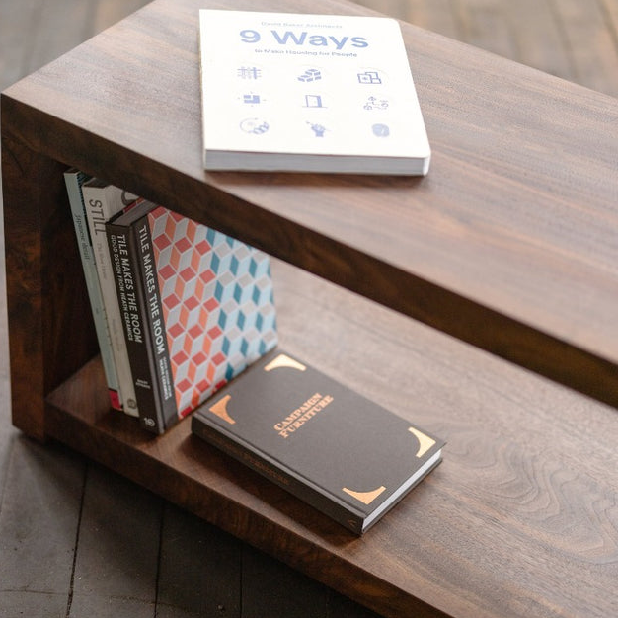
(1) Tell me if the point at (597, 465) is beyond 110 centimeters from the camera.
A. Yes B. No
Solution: A.
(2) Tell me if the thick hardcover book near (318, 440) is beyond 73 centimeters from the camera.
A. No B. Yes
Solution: B.
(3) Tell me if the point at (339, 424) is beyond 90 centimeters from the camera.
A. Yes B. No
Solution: A.
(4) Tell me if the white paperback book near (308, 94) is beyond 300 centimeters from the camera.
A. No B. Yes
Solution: A.
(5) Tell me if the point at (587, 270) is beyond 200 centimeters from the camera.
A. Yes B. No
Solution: B.
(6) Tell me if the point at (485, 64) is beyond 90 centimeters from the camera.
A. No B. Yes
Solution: B.
